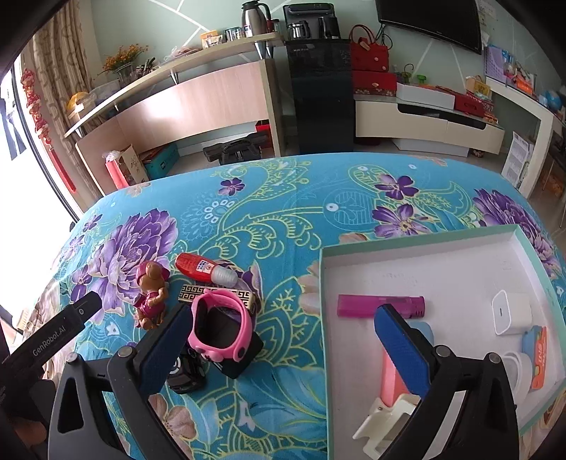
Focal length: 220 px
In this picture, how far from the camera is the surface at [281, 100], in centimeters?
120.4
Under 9 cm from the camera, the surface at [226, 402]? True or false?
False.
Which is the closer of the two, the surface at [412, 228] or the surface at [288, 98]?
surface at [412, 228]
For this image, determine the depth of the surface at [260, 240]. [centimeters]
25.1
